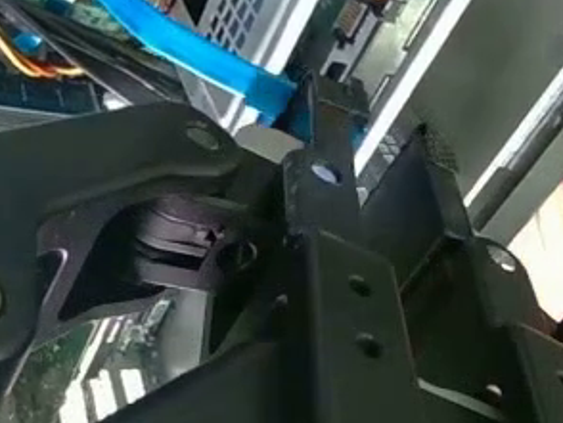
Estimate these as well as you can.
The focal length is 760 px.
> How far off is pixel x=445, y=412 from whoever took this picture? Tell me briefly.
The distance from the camera to pixel x=445, y=412 is 9.2 cm.
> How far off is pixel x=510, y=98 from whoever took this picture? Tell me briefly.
The distance from the camera to pixel x=510, y=98 is 24.3 cm.
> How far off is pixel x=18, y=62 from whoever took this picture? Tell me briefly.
The distance from the camera to pixel x=18, y=62 is 27.4 cm.
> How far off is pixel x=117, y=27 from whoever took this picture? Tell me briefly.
The distance from the camera to pixel x=117, y=27 is 28.2 cm.
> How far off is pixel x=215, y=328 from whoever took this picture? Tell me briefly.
The distance from the camera to pixel x=215, y=328 is 11.5 cm.
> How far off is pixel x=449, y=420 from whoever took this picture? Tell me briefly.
The distance from the camera to pixel x=449, y=420 is 9.1 cm.
